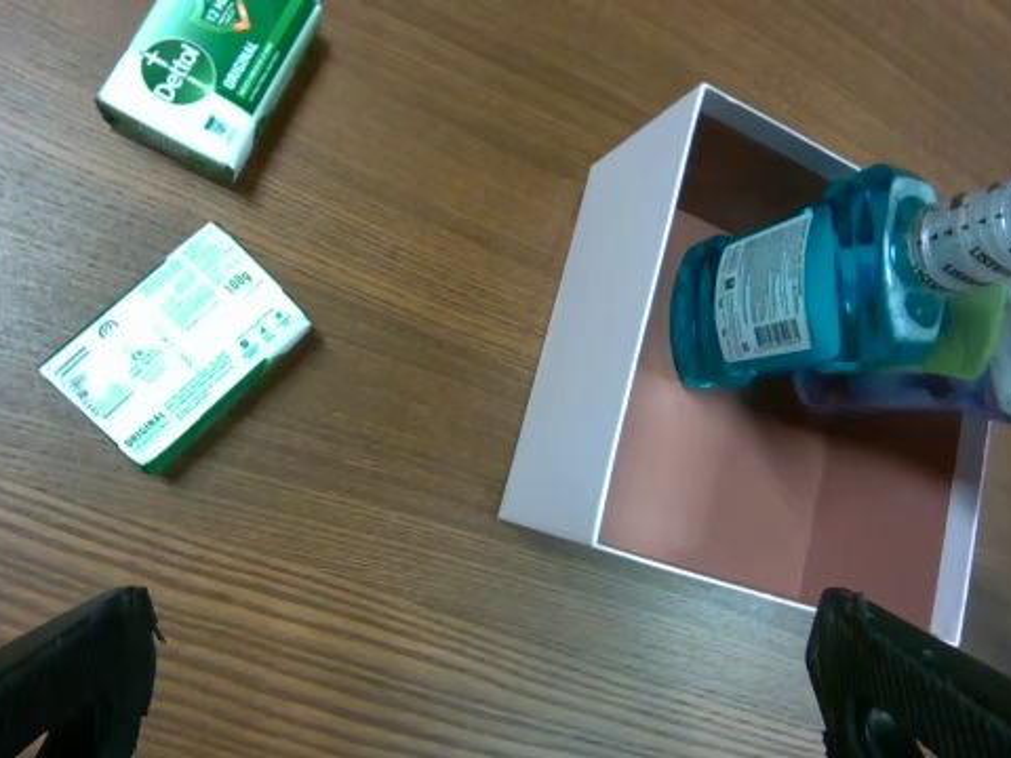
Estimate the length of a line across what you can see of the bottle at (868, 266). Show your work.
Actual size ≈ 7.3 cm
Opposite edges: (856, 174), (881, 364)
Size in pixels = √((881 - 856)² + (364 - 174)²) = 192 px
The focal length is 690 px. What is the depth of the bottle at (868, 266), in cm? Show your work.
Depth = focal length × actual size / size in pixels = 690 × 7.3 / 192 = 26.2 cm
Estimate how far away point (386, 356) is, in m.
0.313
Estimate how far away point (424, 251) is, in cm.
32.4
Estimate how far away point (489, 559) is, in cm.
32.1
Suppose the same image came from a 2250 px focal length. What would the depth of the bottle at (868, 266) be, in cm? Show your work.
Depth = focal length × actual size / size in pixels = 2250 × 7.3 / 192 = 85.5 cm
